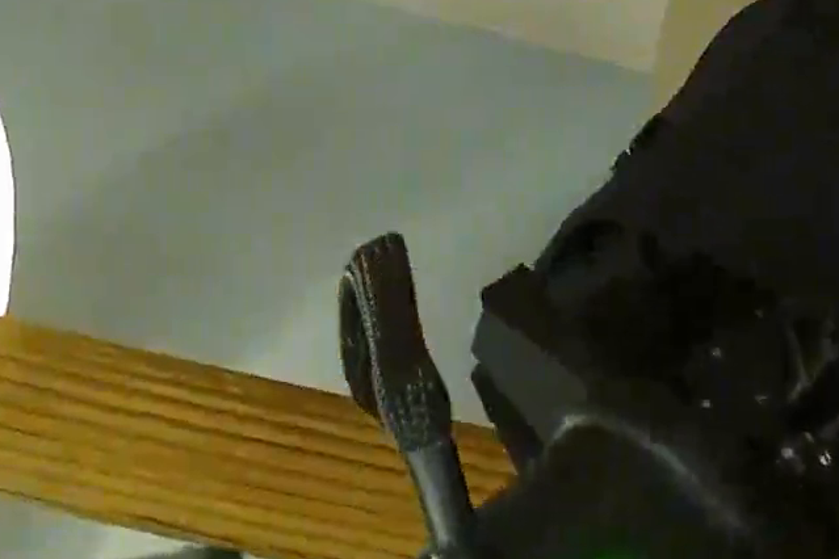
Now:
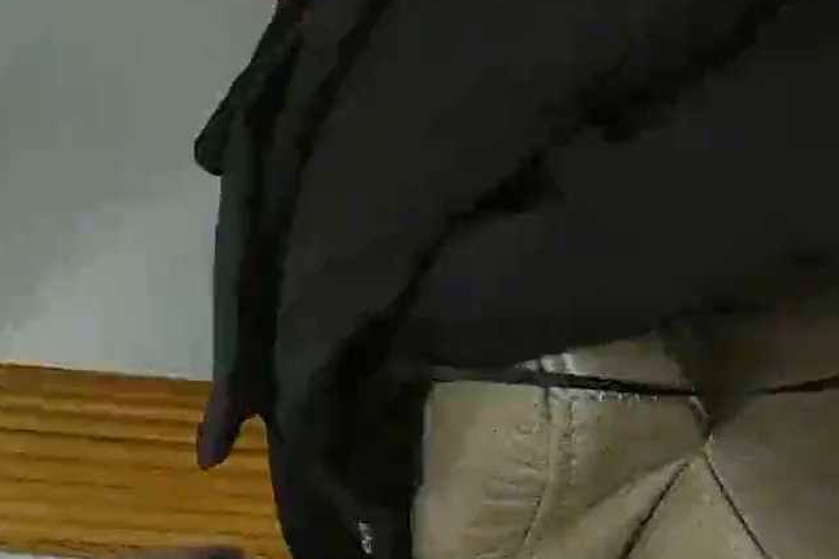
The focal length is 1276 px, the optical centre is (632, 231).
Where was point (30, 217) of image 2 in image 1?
[303, 237]
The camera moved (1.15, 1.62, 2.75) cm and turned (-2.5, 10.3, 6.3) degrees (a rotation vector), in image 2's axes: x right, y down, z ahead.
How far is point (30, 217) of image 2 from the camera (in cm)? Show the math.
Same point in image 1: (303, 237)
Lens distortion: too large to triangulate
Depth by eye ~ 129.5 cm
